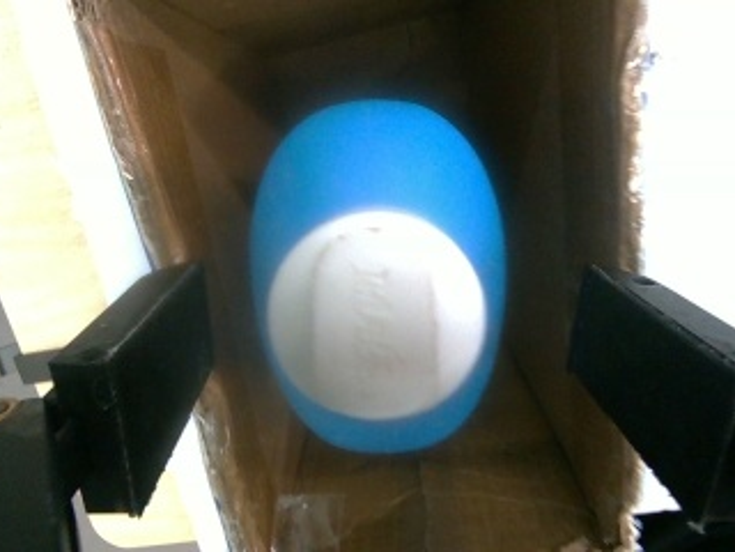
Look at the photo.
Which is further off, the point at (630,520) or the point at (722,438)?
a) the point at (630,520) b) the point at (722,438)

a) the point at (630,520)

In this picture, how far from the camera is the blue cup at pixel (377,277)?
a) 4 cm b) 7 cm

b) 7 cm

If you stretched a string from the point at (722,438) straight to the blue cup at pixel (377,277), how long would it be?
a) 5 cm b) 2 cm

a) 5 cm

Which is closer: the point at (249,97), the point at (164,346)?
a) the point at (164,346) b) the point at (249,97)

a) the point at (164,346)

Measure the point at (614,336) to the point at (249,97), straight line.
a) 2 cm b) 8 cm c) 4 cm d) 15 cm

d) 15 cm

